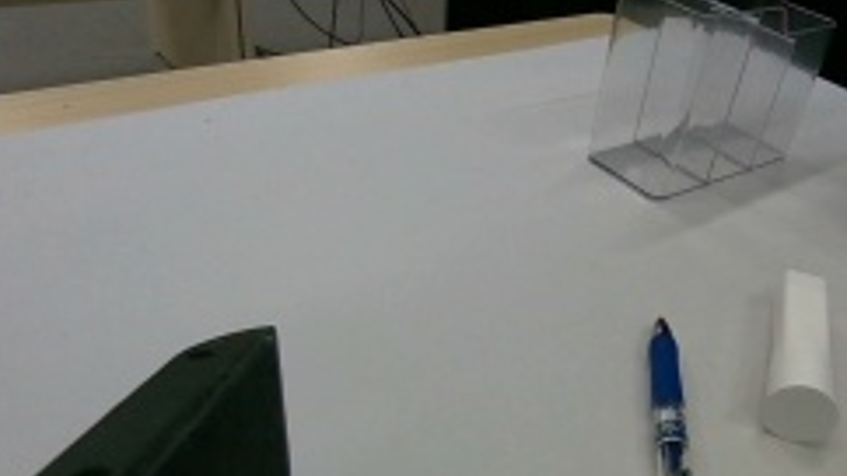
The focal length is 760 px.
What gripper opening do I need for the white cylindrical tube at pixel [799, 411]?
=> 2.3 centimeters
